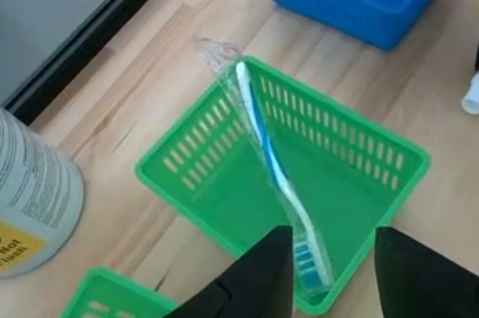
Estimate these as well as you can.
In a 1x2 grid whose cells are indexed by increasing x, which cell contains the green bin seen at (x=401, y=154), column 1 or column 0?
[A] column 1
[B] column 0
A
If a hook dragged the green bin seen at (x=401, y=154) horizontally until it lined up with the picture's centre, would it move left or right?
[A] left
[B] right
A
